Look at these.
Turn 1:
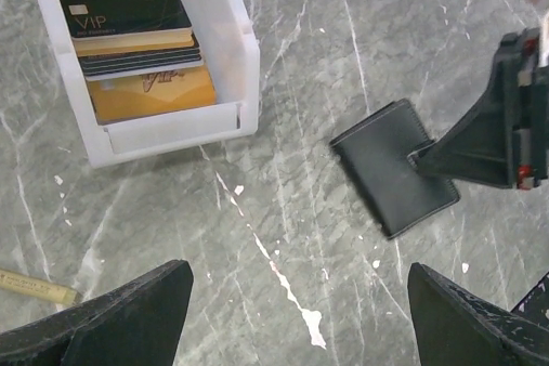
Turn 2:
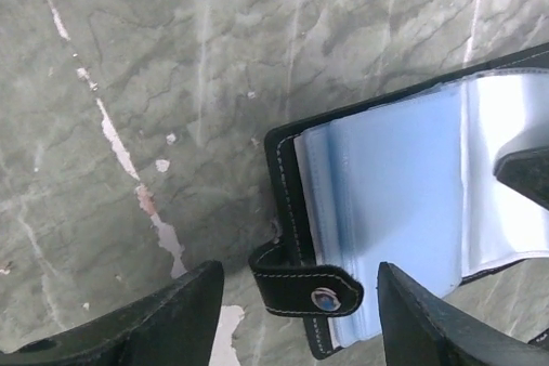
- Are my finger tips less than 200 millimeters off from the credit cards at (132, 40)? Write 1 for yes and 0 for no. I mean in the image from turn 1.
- 0
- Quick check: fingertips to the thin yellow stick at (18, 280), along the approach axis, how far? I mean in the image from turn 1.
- 61 millimeters or so.
